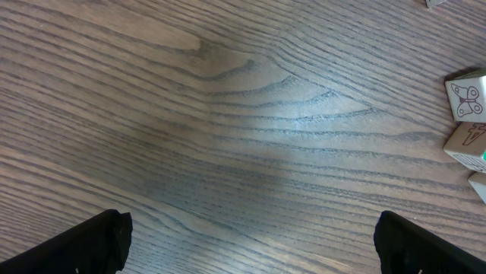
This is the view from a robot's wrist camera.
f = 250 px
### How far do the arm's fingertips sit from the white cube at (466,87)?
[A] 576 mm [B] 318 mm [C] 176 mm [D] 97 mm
C

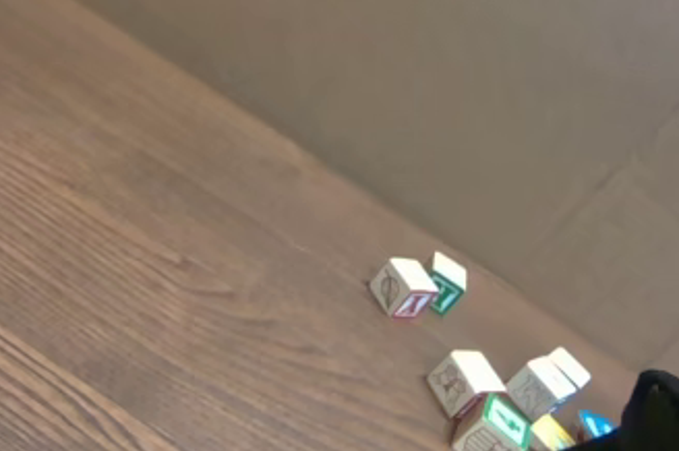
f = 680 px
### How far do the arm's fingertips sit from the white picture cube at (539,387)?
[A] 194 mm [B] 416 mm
B

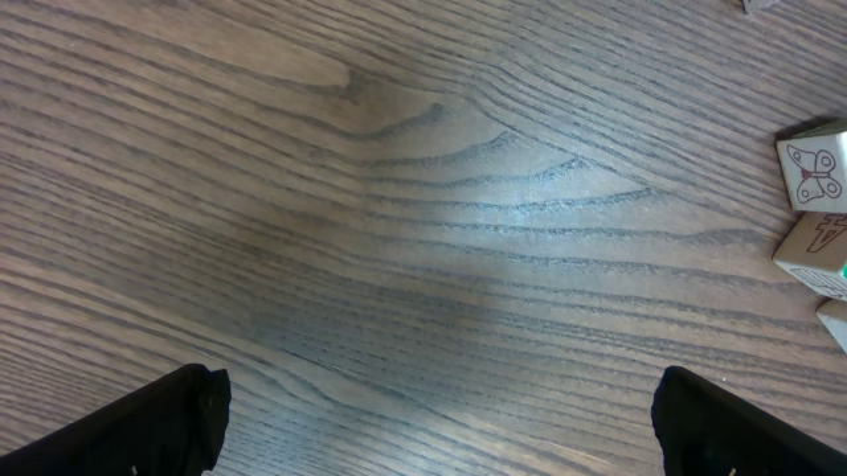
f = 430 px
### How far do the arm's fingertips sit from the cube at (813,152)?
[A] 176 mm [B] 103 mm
A

